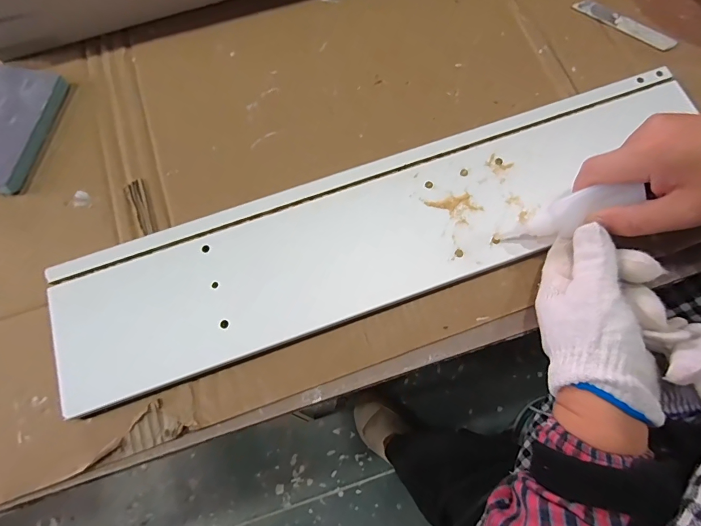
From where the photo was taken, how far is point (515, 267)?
0.31 metres

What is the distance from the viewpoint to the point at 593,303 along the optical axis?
223 millimetres

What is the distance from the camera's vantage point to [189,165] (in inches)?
14.22

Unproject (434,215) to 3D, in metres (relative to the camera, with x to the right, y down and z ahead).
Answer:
(0.071, -0.039, 0.314)

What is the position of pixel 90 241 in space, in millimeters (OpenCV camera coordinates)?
(-216, -18, 347)

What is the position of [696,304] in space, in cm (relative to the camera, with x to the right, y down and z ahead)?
(35.6, 4.2, 37.3)

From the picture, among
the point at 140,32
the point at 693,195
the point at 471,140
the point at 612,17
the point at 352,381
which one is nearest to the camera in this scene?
the point at 693,195

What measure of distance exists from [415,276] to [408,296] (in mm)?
16

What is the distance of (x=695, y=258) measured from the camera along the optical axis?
30.2 centimetres

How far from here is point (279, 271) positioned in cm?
31.9

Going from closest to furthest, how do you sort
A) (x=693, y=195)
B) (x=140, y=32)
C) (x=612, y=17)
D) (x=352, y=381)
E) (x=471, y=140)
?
(x=693, y=195) < (x=352, y=381) < (x=471, y=140) < (x=612, y=17) < (x=140, y=32)

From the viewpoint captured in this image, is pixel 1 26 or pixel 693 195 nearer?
pixel 693 195

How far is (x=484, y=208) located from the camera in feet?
1.02

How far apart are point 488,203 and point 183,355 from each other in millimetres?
264

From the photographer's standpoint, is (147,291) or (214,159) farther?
(214,159)

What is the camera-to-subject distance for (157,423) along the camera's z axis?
0.30 metres

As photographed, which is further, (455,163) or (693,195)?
(455,163)

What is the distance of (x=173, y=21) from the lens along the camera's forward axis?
414 millimetres

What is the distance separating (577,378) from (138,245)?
0.33 m

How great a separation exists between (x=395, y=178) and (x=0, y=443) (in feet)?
1.18

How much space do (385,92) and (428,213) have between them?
0.14m

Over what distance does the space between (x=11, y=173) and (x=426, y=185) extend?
357 mm

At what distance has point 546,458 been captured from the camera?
0.22 meters
